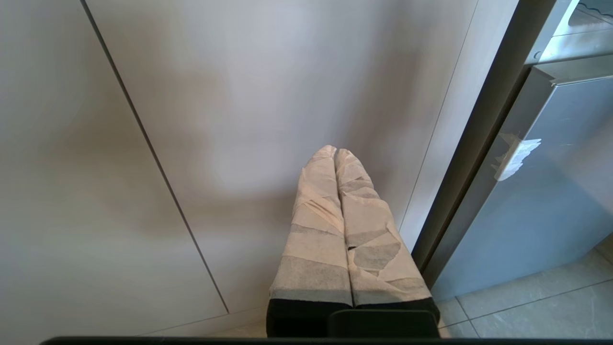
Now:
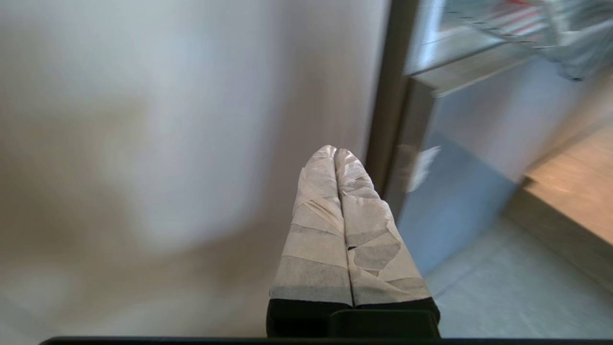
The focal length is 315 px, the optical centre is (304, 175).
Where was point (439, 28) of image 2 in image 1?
[576, 22]
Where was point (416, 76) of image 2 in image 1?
[539, 66]
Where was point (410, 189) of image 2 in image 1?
[501, 178]
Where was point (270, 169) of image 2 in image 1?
[379, 126]
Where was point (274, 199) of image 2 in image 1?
[374, 154]
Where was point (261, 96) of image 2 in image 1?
[393, 57]
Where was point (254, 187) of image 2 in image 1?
[362, 138]
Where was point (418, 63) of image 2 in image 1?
[542, 55]
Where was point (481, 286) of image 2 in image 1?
[551, 316]
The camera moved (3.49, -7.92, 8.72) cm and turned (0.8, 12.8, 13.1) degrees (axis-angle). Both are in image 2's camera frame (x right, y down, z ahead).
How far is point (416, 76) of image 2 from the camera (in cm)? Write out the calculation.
Same point in image 1: (539, 66)
Lens distortion: small
Corrected for the turn = (539, 66) rotated by (-0.8, -12.8, -13.1) degrees = (418, 46)
Disparity in y = 46 − 76 = -30 px
Pixels from centre = 46 − 175 = -129 px
Depth = (focal length × move down − pixels from centre × move ahead) ÷ disparity = (315 × (-7.92) − (-129) × 8.72) ÷ (-30) = (-2494.8 − (-1124.88)) ÷ (-30) = -1369.92 ÷ (-30) = 45.7 cm
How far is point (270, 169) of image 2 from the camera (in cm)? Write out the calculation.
Same point in image 1: (379, 126)
Lens distortion: small
Corrected for the turn = (379, 126) rotated by (-0.8, -12.8, -13.1) degrees = (296, 124)
Disparity in y = 124 − 169 = -45 px
Pixels from centre = 124 − 175 = -51 px
Depth = (focal length × move down − pixels from centre × move ahead) ÷ disparity = (315 × (-7.92) − (-51) × 8.72) ÷ (-45) = (-2494.8 − (-444.72)) ÷ (-45) = -2050.08 ÷ (-45) = 45.6 cm
